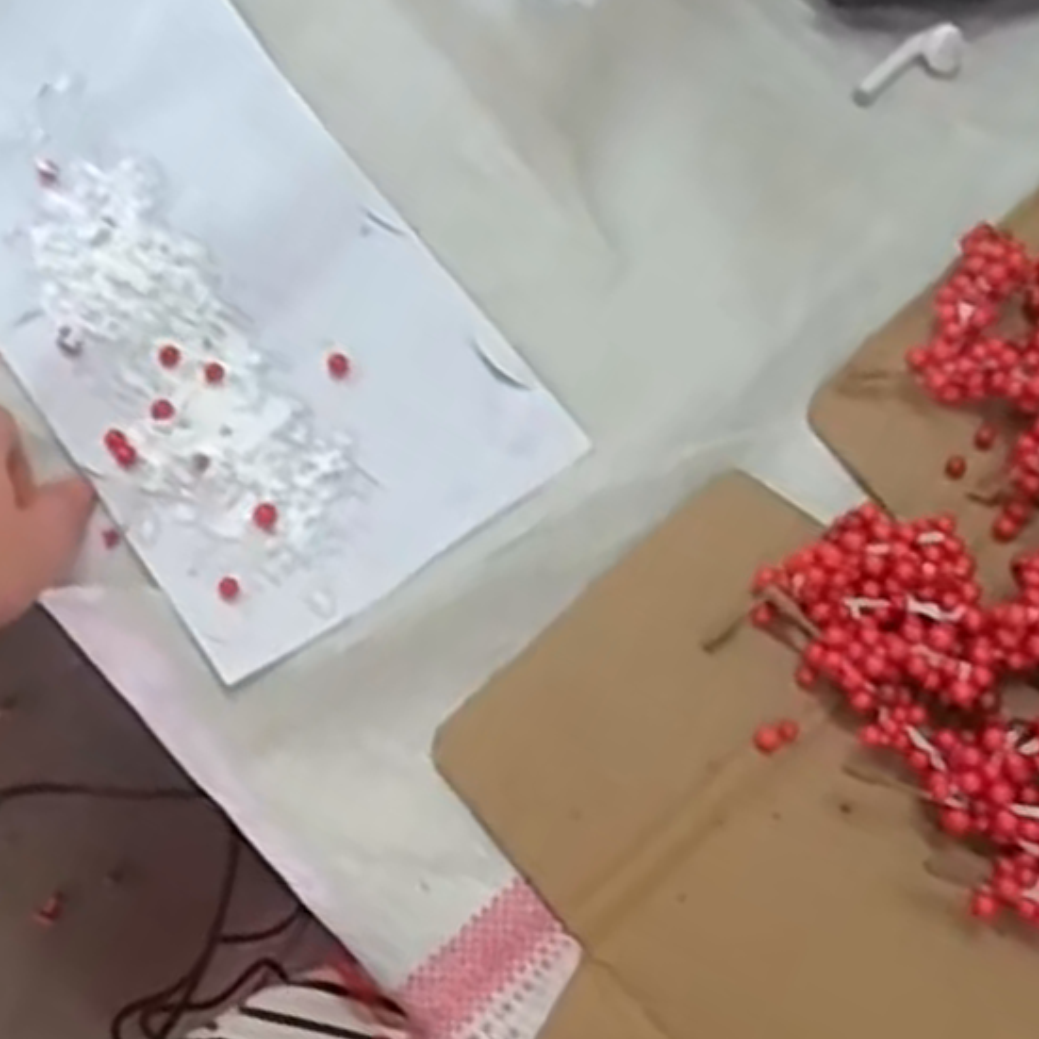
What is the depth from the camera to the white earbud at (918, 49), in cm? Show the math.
Edge pixels: (855, 86), (964, 50)
Actual size parallel to the image plane ≈ 4.2 cm
Apparent size = √((964 - 855)² + (86 - 50)²) = 115 px
Focal length ≈ 1410 px
Depth = focal length × actual size / apparent size = 1410 × 4.2 / 115 = 51.5 cm
